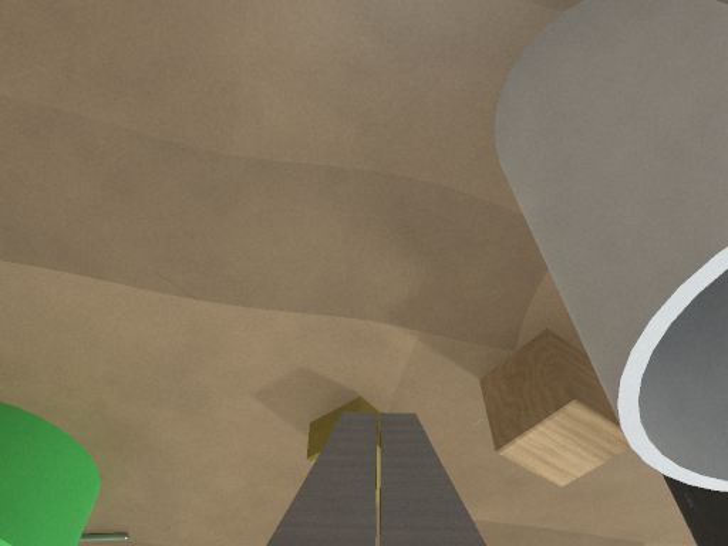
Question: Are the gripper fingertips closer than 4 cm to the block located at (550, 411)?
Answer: No.

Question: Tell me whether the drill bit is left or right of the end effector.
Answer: Left.

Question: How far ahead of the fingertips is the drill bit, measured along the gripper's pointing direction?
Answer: 7.4 cm.

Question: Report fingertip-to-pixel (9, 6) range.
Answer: 13.7 cm.

